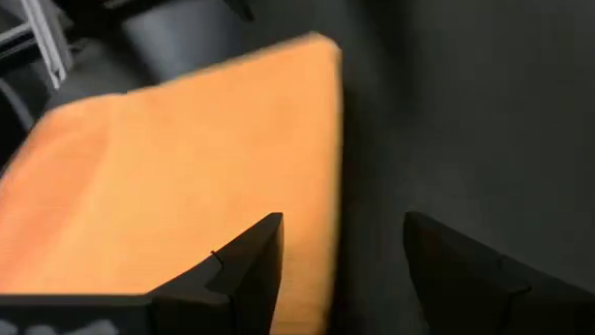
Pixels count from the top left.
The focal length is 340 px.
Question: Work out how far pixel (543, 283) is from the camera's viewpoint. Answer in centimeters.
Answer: 5.9 centimeters

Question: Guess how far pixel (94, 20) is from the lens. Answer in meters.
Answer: 0.424 meters

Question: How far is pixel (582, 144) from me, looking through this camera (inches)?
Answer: 4.9 inches

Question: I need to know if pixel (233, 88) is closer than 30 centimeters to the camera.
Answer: Yes

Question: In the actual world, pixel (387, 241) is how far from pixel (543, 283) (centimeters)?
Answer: 7.2 centimeters

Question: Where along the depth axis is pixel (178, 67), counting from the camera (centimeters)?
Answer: 28.6 centimeters

